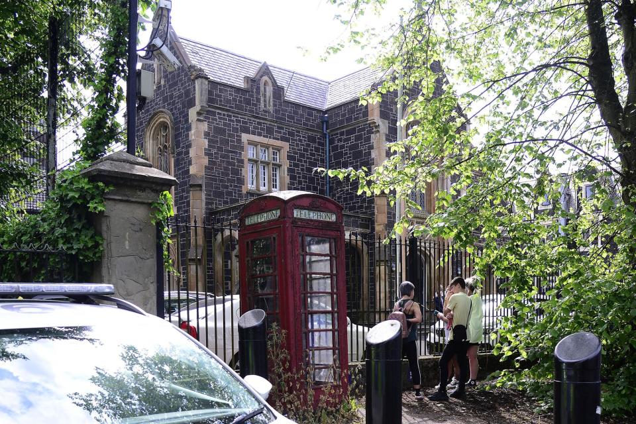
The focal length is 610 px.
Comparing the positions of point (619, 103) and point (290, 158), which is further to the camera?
point (290, 158)

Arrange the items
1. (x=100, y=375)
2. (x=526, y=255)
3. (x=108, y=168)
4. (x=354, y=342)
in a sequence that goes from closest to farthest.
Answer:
1. (x=100, y=375)
2. (x=108, y=168)
3. (x=526, y=255)
4. (x=354, y=342)

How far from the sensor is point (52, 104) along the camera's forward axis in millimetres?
11219

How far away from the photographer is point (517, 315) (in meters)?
9.32

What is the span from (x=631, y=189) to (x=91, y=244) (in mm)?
6358

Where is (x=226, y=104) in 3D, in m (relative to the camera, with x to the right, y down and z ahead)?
(-3.35, -3.96, 22.59)

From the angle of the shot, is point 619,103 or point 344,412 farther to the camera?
point 619,103

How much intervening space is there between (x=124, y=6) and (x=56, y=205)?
3164 mm

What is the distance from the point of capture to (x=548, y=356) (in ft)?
25.8

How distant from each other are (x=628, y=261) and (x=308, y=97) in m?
20.6

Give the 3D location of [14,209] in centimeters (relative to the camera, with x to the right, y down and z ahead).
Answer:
(-556, -5, 1123)

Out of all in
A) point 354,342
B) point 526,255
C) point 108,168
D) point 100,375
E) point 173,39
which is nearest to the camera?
point 100,375

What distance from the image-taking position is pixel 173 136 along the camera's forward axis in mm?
22953

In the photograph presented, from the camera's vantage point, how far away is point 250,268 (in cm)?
741

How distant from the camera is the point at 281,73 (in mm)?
27812

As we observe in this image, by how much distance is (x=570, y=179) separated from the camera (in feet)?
27.6

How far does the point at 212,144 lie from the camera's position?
72.5 ft

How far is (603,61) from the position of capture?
8.66 m

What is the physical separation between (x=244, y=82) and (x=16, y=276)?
18.2 m

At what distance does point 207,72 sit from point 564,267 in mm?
17805

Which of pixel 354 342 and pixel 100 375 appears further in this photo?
pixel 354 342

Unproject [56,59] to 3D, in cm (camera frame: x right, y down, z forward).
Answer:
(-476, -277, 1119)

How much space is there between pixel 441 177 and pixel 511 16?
62.3ft
